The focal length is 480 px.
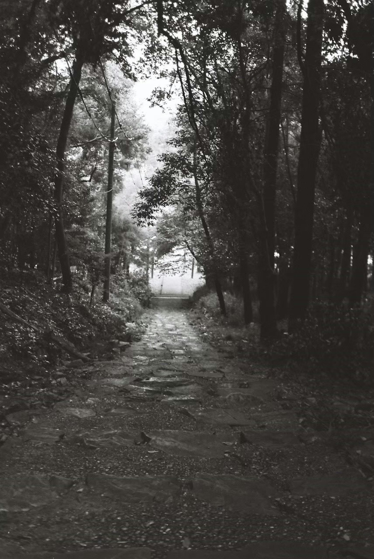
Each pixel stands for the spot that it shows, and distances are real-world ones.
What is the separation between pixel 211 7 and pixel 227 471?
7.61 m

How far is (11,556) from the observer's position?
253 cm

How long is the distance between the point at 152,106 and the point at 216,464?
521 inches

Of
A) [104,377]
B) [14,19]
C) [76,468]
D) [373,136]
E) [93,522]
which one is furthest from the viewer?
[14,19]

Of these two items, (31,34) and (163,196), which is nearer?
(31,34)

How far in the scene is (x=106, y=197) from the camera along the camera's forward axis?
78.6 feet

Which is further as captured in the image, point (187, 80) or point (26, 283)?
point (26, 283)

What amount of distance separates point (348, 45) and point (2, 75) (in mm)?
6024

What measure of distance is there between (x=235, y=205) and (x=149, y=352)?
13.4 ft

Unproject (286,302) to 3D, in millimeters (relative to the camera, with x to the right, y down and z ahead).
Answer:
(3856, 881, 18688)

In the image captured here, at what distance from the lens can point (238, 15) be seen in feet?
28.1

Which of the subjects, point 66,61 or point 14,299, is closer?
point 66,61

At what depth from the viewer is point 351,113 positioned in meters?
7.70

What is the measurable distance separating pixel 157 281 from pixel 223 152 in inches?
1880

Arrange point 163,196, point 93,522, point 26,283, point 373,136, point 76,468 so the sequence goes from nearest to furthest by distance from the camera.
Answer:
1. point 93,522
2. point 76,468
3. point 373,136
4. point 26,283
5. point 163,196

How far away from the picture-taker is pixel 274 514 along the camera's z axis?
125 inches

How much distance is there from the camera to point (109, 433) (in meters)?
4.81

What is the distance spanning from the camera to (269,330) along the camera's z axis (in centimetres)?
1240

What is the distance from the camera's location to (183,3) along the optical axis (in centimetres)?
720

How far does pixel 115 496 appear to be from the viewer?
3336 mm

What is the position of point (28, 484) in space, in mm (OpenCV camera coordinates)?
(-1128, 1461, 3422)

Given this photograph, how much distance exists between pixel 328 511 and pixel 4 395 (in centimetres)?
466

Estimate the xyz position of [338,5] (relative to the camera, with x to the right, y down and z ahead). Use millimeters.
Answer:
(2151, -3899, 6836)
